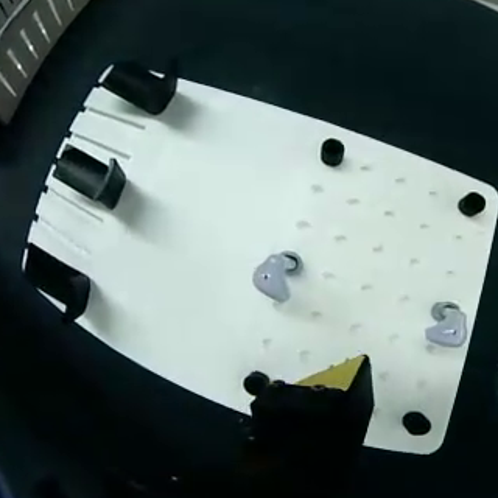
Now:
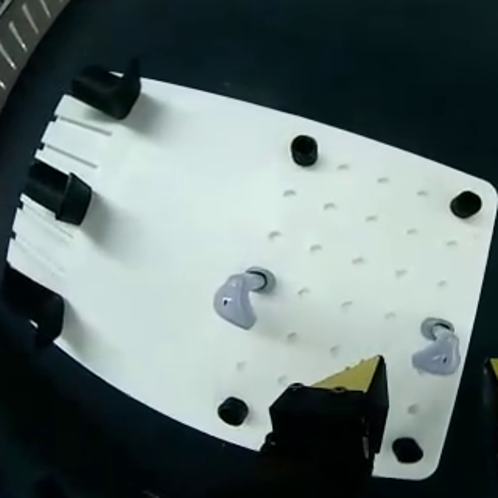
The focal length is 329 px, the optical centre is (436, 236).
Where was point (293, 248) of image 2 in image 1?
[319, 237]
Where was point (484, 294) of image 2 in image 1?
[486, 284]
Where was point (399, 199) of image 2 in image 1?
[413, 198]
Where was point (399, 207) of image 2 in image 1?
[413, 204]
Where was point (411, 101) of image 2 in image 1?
[424, 112]
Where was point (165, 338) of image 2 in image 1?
[194, 316]
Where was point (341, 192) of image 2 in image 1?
[363, 189]
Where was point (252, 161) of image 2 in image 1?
[284, 159]
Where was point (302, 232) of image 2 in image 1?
[328, 223]
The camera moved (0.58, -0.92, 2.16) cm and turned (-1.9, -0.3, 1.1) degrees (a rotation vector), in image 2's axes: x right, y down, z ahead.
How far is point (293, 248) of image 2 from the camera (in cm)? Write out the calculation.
In image 1: (319, 237)
Lens distortion: too large to triangulate
Estimated depth: about 13.4 cm
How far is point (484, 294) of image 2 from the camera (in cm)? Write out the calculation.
In image 1: (486, 284)
Lens distortion: small
Without the rotation = (486, 284) rotated by (1.9, 0.3, -1.1) degrees = (488, 272)
Disparity in y = 272 - 294 = -22 px
Pixels from centre = 272 - 236 = 36 px
Depth = (focal length * move down - pixels from centre * move ahead) / disparity = (329 * (-0.92) - 36 * 2.16) / (-22) = (-302.68 - 77.76) / (-22) = -380.44 / (-22) = 17.3 cm
